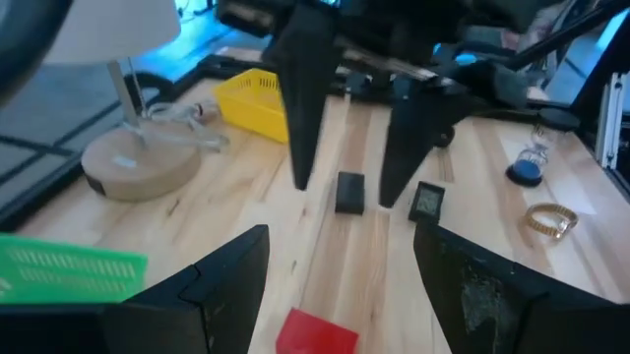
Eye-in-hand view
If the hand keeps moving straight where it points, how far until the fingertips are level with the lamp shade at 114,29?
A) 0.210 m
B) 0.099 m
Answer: A)
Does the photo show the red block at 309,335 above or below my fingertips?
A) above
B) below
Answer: B)
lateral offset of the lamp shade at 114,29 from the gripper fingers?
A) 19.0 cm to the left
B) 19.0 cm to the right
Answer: A)
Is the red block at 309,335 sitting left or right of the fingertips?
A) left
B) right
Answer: A)
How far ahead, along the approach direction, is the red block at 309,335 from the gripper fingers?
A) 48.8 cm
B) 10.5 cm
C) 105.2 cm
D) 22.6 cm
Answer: B)
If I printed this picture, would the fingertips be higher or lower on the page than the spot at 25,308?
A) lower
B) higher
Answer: B)
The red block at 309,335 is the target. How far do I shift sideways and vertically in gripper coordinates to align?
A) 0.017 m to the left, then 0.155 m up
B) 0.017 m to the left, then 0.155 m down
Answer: B)
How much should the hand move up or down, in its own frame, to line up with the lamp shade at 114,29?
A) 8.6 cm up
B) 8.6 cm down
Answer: A)
